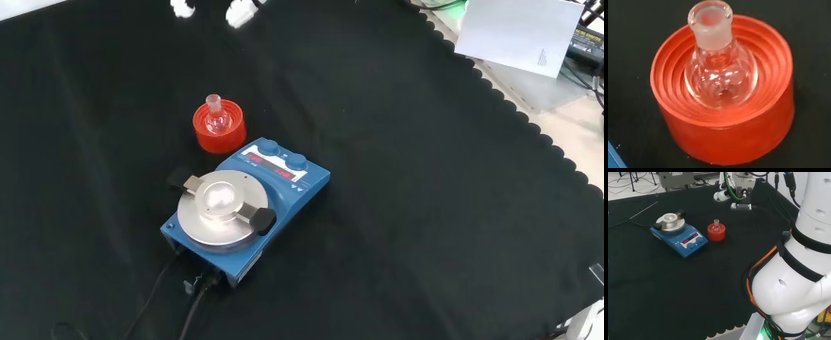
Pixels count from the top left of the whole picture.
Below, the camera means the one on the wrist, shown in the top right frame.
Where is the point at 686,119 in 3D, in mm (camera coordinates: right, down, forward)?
(-20, 21, 288)

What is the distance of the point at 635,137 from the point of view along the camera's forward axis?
343 mm

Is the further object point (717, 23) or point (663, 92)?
point (663, 92)

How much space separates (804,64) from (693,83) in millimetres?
97

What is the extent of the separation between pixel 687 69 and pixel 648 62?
0.271 ft

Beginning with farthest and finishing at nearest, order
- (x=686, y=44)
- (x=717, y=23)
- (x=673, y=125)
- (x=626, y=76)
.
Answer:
(x=626, y=76) → (x=686, y=44) → (x=673, y=125) → (x=717, y=23)

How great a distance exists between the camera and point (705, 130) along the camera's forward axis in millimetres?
287

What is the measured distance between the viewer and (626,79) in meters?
0.377

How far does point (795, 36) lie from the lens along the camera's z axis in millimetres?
379

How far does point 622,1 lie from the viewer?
1.427ft

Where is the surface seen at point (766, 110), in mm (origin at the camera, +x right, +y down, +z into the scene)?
(28, 16, 285)

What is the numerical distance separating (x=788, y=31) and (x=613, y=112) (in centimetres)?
15.3

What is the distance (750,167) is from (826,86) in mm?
83

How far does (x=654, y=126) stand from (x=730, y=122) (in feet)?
0.273

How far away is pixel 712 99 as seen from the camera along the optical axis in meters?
0.308

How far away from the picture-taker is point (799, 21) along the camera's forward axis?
388 millimetres

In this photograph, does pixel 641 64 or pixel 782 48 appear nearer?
pixel 782 48

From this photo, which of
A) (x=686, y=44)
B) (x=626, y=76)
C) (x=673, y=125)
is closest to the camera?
(x=673, y=125)

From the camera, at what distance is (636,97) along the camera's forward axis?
36.5 cm

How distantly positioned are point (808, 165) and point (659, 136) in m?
0.105

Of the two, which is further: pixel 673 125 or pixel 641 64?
pixel 641 64

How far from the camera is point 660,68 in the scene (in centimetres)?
32.1

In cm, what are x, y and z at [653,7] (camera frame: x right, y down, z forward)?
(-6.0, -7.0, 42.4)
